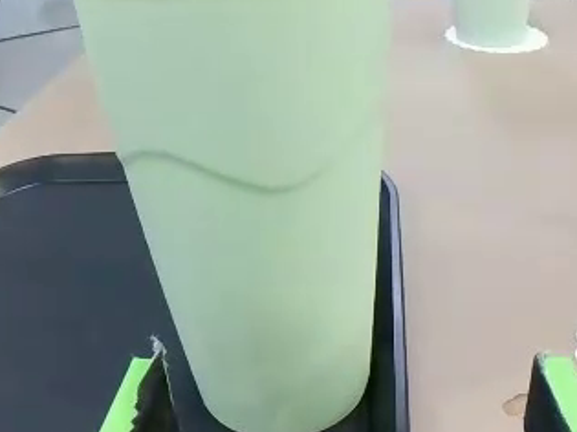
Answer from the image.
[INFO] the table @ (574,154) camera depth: 0.384 m
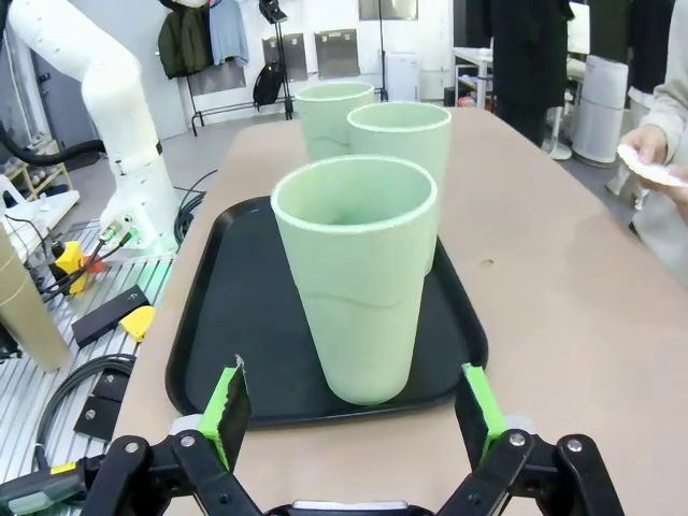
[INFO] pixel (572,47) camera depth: 2.326 m
